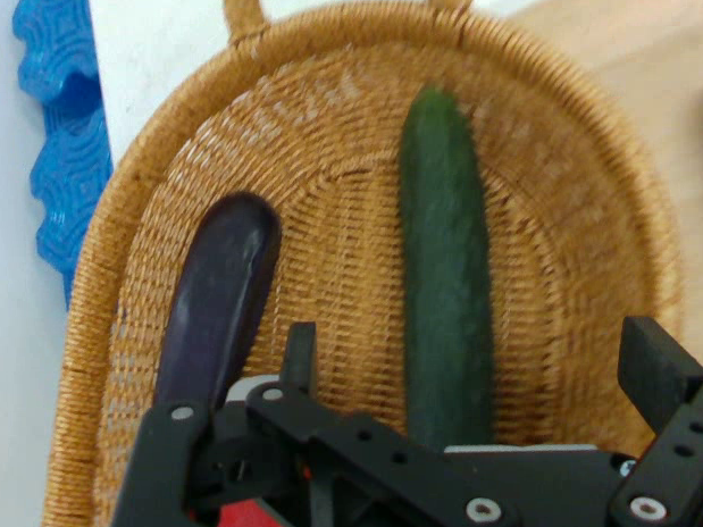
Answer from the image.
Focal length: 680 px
farther from camera: the eggplant at (217, 298) or the cucumber at (444, 275)? Answer: The eggplant is further away.
How far is it from the eggplant at (217, 298) over to the cucumber at (444, 275) (mm)? Answer: Close to 110 millimeters.
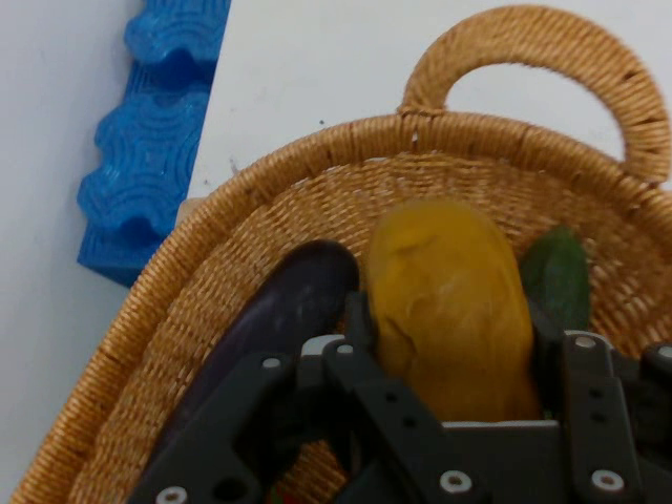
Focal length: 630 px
farther from camera: the dark eggplant at (285, 316) or pixel (385, 354)? Answer: The dark eggplant at (285, 316) is further away.
How far is it from the yellow mango at (452, 305) over to pixel (403, 20) (mm)? Answer: Close to 290 millimeters.
